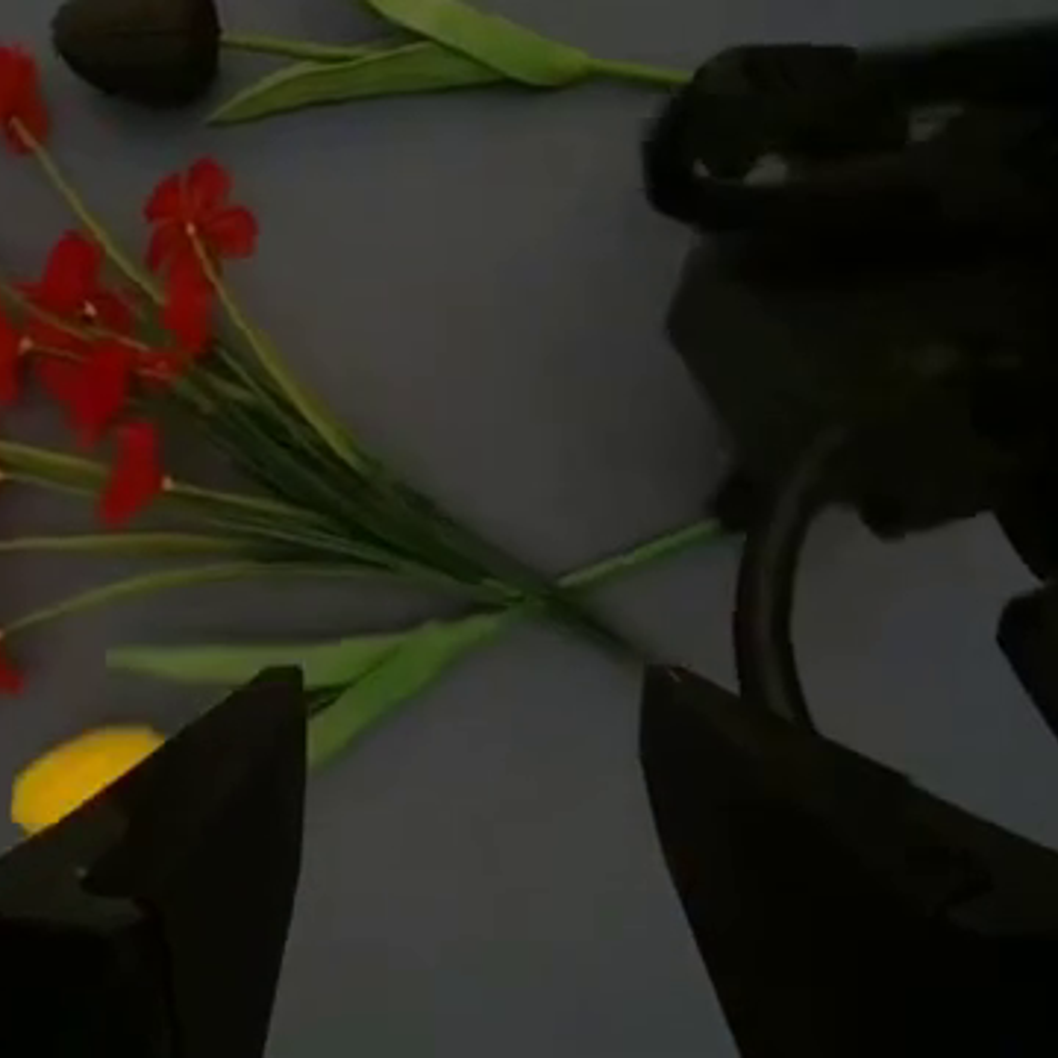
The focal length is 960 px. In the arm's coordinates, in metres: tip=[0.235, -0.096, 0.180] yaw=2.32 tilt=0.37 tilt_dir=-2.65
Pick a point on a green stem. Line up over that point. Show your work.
Green stem: pixel (227, 571)
Where the gripper would land: (372, 608)
Error right in the picture ≈ -0.044 m
Error up in the picture ≈ 0.012 m
Picture right, in the arm's axes = (cos(yaw), sin(yaw)) = (cos(2.32), sin(2.32)) = (-0.681, 0.732)
Picture up, in the arm's axes = (-sin(yaw), cos(yaw)) = (-0.732, -0.681)
Move = error right × picture right + error up × picture up = -0.044 × (-0.681, 0.732) + 0.012 × (-0.732, -0.681) = (0.021, -0.040) m
Target = tip + move = (0.235, -0.096) + (0.021, -0.040) = (0.256, -0.136) m
Distance to move = √(0.021² + (-0.040)²) = 0.045 m
Lined up before the move (within 0.02 m)? 0.045 ≥ 0.02, so no
